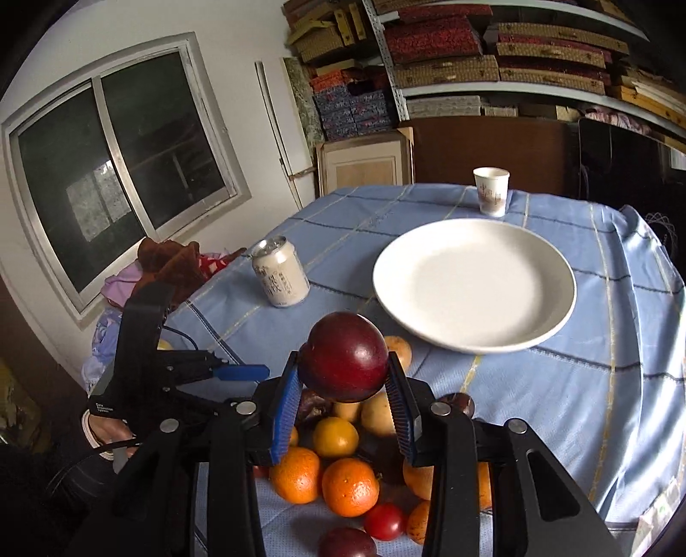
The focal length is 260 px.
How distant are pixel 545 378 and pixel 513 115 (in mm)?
1276

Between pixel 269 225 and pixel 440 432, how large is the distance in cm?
159.1

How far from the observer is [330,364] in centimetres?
9.9

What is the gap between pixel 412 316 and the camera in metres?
0.283

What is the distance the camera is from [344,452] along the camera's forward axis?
175mm

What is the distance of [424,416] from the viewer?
7.5 centimetres

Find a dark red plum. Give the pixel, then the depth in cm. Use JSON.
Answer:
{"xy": [343, 362], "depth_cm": 9.9}

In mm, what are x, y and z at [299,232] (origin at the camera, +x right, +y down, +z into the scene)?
(-102, -134, 575)

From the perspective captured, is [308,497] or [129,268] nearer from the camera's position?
[308,497]

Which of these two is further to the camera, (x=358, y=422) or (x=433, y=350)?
(x=433, y=350)

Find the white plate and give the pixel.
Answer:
(472, 339)

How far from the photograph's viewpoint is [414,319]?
0.280m

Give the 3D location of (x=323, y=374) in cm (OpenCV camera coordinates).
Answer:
(-0.9, 3.2, 10.0)

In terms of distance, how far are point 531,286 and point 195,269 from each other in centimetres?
84.1

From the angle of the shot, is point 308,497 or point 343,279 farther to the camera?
point 343,279

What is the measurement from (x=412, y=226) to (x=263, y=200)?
1213mm

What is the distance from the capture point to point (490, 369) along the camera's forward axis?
217mm

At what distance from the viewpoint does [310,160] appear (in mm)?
1582

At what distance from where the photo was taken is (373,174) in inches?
53.82
